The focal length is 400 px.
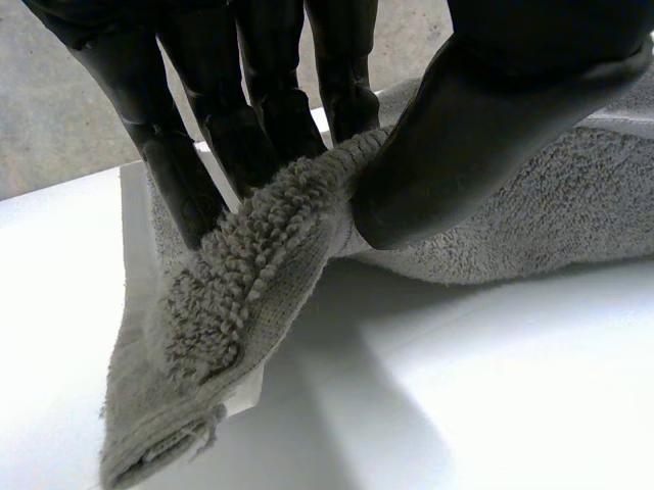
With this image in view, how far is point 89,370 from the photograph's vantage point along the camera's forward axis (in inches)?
8.77

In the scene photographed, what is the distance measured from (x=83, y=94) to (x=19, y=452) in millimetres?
502

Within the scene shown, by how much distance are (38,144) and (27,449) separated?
0.499 metres

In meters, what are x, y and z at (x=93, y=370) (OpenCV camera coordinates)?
(-0.131, 0.068, 0.222)

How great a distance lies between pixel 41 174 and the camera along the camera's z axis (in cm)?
55.8

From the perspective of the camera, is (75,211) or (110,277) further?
(75,211)

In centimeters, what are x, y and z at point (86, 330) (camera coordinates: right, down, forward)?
(-15.5, 5.2, 25.5)

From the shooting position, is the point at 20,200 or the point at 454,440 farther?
the point at 20,200

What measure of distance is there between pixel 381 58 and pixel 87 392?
646mm

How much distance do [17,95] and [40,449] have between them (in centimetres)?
51.4

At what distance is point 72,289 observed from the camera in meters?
0.300

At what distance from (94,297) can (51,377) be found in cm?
7.4

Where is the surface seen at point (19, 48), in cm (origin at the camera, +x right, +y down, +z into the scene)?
(-38.4, -25.0, 49.6)

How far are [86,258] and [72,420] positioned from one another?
0.603 feet

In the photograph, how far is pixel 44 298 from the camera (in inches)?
11.72

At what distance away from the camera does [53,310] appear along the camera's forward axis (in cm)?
28.0

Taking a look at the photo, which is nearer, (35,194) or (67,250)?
(67,250)

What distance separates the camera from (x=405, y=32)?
66.8 cm

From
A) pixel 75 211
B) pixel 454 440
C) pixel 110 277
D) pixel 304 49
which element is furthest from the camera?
pixel 304 49

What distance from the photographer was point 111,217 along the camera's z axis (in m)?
0.415

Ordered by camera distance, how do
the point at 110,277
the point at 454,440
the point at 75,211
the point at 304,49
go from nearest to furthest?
1. the point at 454,440
2. the point at 110,277
3. the point at 75,211
4. the point at 304,49

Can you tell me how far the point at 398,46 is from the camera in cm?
67.4

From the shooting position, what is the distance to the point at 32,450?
185mm
